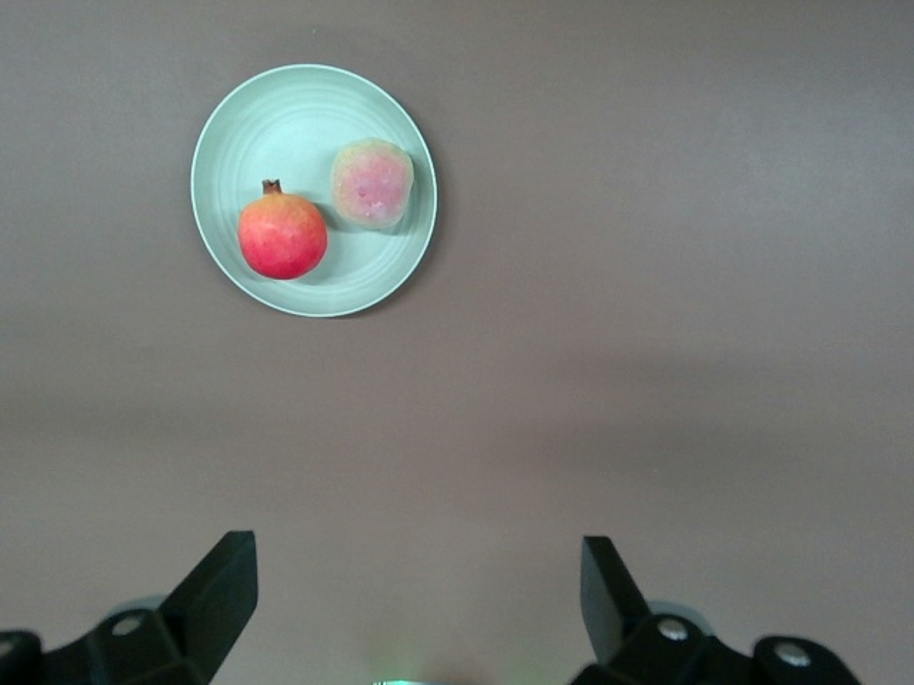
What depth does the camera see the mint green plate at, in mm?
515

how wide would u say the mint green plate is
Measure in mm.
226

